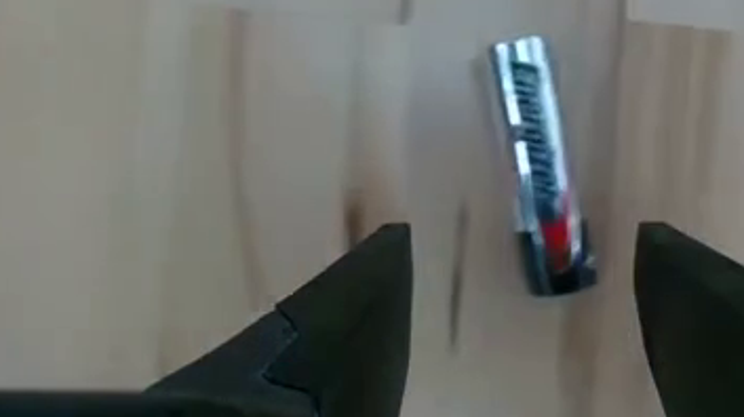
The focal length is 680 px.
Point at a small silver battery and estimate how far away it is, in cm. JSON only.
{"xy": [551, 220], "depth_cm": 13.4}
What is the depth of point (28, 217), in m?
0.130
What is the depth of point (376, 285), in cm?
8.0
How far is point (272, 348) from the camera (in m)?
0.066
